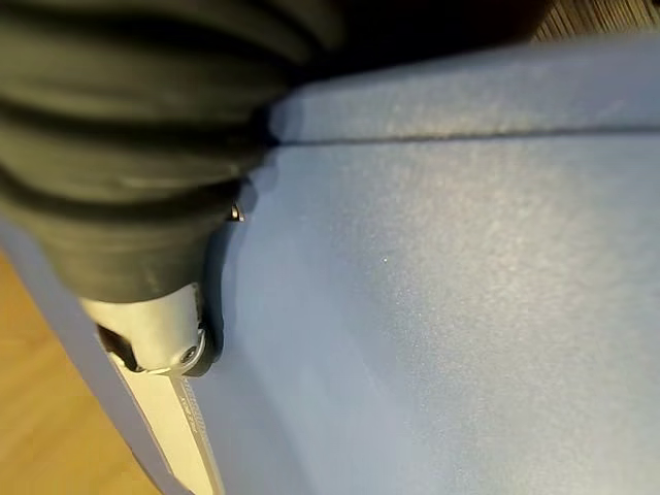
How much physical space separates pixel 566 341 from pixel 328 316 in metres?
0.054

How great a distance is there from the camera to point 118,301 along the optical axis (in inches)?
4.01

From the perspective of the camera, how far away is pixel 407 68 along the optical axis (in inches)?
2.24

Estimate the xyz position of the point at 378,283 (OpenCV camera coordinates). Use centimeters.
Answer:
(1.6, 0.5, 7.7)

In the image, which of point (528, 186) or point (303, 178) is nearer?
point (528, 186)

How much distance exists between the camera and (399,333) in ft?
0.258

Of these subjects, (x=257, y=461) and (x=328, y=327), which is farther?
(x=257, y=461)

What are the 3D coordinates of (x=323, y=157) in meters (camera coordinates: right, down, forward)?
(0.002, -0.024, 0.073)

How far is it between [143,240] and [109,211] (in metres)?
0.011

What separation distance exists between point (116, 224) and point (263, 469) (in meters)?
0.148

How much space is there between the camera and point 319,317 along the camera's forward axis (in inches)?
3.78

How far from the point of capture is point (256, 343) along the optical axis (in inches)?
4.92

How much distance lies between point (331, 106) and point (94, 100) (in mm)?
46

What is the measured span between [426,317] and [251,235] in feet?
0.185

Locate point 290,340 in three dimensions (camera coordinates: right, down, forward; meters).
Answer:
(-0.008, 0.027, 0.111)

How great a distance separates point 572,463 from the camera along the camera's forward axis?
67 millimetres

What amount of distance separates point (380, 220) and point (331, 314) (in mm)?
33

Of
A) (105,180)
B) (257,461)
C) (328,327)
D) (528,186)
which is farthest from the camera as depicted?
(257,461)

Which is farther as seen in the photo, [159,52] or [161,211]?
[161,211]

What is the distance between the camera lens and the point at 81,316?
0.693ft

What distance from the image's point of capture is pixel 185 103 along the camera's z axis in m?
0.066

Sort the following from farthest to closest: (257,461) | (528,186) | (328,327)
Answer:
(257,461) → (328,327) → (528,186)

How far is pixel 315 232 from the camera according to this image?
0.083 metres
